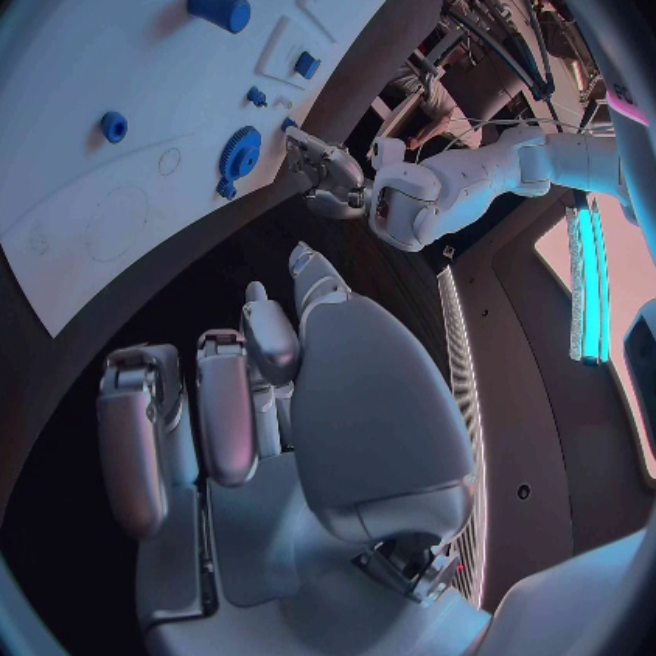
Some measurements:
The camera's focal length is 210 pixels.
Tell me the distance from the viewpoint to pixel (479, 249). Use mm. About 2239 millimetres.
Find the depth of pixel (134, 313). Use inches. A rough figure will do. Around 9 inches.
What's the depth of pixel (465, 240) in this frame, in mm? Its depth is about 2378 millimetres.
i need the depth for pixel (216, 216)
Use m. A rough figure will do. Looks like 0.29 metres.
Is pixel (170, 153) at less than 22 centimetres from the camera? Yes.
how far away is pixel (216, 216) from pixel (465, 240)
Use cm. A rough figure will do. Approximately 301 centimetres.
